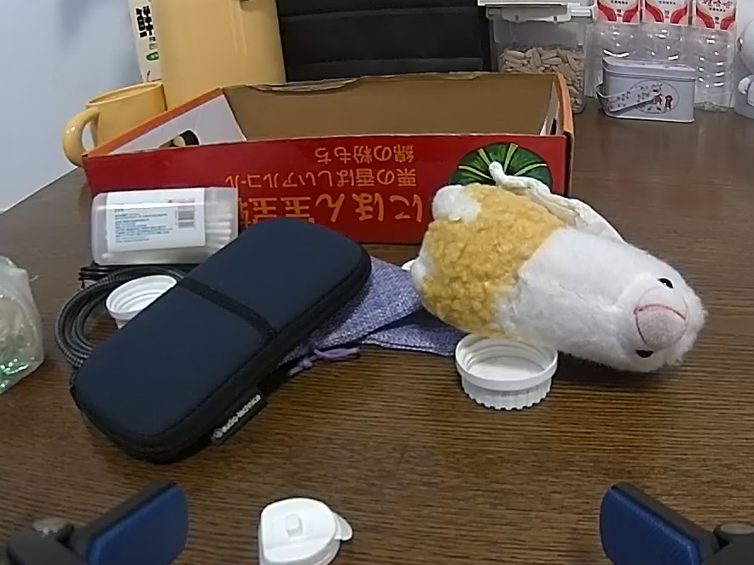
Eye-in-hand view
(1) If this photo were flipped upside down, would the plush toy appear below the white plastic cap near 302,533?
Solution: yes
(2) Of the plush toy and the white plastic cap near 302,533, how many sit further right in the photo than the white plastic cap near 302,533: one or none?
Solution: one
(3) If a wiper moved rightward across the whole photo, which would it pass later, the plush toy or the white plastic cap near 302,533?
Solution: the plush toy
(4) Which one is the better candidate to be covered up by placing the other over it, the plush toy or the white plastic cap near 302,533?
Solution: the white plastic cap
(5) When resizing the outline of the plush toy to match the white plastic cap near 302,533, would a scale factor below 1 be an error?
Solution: no
